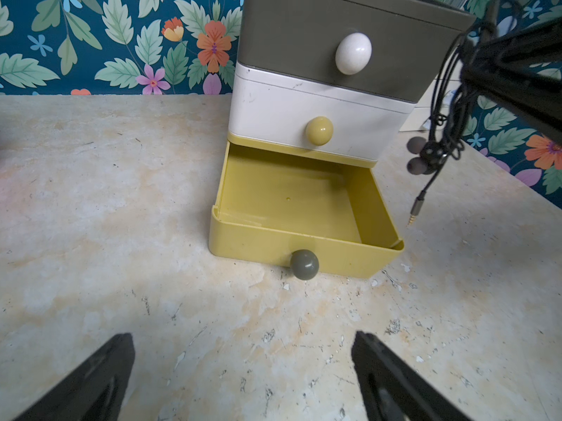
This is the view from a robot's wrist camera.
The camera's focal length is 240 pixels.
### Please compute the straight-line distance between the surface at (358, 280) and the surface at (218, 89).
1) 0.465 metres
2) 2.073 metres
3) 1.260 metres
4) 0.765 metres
1)

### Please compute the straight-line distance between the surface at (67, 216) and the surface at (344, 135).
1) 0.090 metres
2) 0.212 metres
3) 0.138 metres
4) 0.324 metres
4)

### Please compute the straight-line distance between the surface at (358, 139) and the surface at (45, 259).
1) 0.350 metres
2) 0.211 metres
1)

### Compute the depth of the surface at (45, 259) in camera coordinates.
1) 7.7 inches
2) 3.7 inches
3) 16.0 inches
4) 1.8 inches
1)

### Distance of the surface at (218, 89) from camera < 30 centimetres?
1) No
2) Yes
1)

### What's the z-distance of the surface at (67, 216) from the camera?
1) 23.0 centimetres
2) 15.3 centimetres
1)

